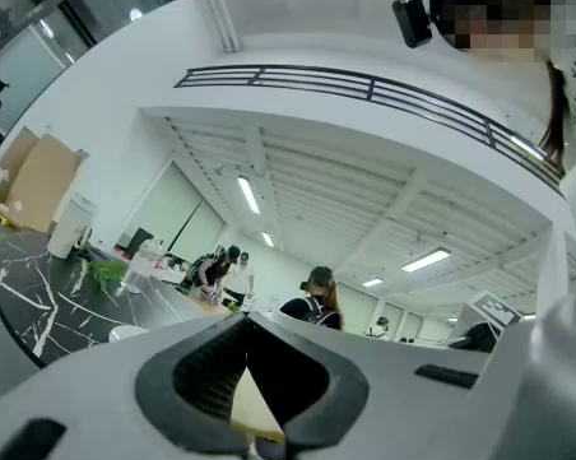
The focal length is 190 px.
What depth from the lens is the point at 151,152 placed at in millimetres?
2807

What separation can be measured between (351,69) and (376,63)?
1.604 feet

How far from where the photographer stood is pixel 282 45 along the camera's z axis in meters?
2.81

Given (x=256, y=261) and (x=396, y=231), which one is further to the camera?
(x=256, y=261)

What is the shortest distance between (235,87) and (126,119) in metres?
1.90

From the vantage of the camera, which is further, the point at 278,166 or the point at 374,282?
the point at 374,282

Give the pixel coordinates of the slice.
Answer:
(255,405)

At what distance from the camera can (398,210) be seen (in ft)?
8.30

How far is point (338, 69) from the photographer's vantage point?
214.2 centimetres

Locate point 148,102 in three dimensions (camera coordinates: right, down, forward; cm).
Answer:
(-220.3, -213.5, 224.2)

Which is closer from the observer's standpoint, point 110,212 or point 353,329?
point 110,212

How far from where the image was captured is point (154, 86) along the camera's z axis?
7.399 feet

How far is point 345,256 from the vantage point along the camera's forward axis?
4.87m

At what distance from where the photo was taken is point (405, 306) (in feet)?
20.52

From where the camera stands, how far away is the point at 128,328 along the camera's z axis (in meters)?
0.29

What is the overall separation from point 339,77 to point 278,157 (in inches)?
54.67

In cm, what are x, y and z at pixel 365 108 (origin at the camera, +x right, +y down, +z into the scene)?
(75.6, -109.4, 159.7)

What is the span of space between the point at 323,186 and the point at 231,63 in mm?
2999
